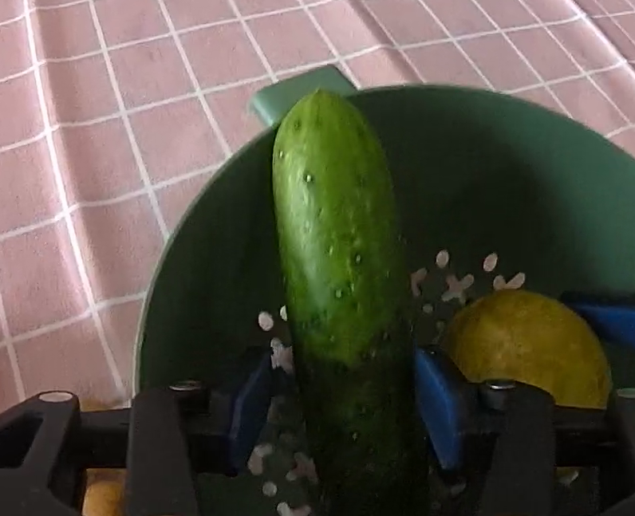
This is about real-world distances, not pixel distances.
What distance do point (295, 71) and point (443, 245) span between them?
124mm

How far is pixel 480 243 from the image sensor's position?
0.780ft

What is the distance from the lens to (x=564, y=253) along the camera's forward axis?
226 millimetres

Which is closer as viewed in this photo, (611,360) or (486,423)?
(486,423)

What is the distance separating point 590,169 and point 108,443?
7.32 inches

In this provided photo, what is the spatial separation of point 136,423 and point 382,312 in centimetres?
7.3

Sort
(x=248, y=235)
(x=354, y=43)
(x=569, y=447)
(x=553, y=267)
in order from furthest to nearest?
1. (x=354, y=43)
2. (x=553, y=267)
3. (x=248, y=235)
4. (x=569, y=447)

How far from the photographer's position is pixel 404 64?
305 mm

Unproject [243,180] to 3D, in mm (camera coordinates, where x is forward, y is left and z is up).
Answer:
(170, 21, 22)

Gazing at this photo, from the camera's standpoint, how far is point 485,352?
0.574 feet

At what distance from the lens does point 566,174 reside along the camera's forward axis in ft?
0.681

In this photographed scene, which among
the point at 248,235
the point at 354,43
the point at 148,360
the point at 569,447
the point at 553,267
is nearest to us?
the point at 569,447

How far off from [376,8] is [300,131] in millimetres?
211

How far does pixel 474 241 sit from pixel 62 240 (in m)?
0.171

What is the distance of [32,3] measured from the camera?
290mm

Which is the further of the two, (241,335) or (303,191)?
(241,335)

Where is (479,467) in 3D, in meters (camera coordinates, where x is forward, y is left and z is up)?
(0.097, -0.028, -0.037)

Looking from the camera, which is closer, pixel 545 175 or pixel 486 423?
pixel 486 423

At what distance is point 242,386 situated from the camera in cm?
11.6

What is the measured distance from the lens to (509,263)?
24.0 centimetres

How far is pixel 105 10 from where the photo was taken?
297mm

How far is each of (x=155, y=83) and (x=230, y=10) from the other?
0.225ft

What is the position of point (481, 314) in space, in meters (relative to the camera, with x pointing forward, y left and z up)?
(0.184, -0.052, -0.018)
